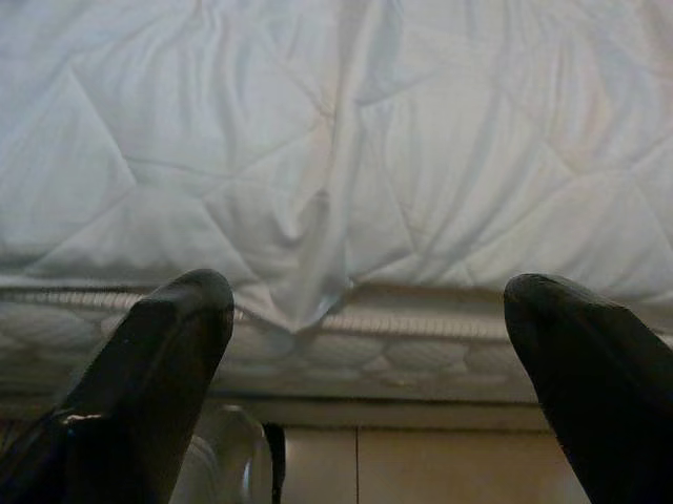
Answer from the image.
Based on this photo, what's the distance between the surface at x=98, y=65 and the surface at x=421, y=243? 232mm
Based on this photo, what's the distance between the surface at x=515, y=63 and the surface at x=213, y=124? 232mm
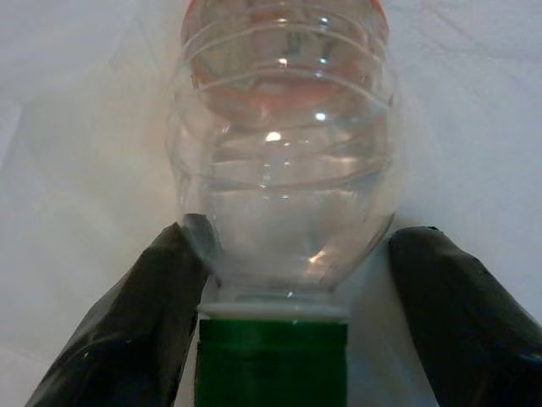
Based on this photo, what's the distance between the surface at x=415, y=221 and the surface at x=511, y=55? 67mm
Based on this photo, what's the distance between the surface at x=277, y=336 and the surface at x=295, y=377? 9mm
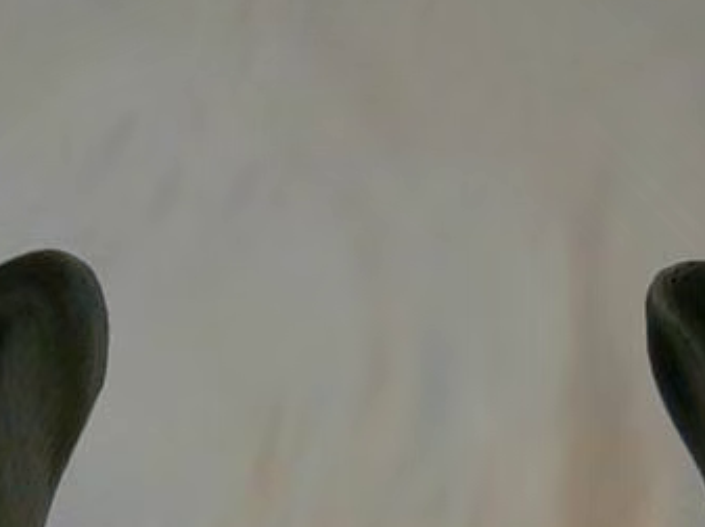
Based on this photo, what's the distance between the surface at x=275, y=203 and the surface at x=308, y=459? 139mm
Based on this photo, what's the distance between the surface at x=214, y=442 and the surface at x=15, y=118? 225mm
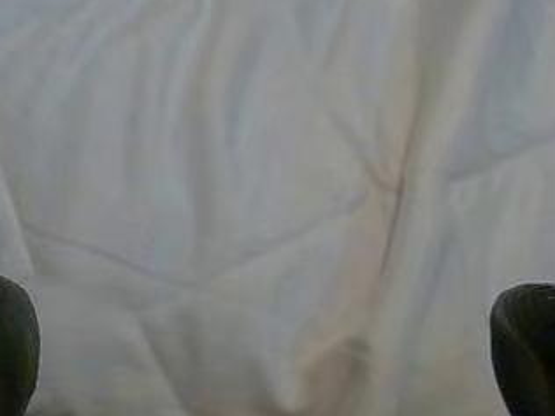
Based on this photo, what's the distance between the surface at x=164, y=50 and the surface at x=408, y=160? 99mm
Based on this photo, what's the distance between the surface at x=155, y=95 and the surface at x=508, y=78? 134mm
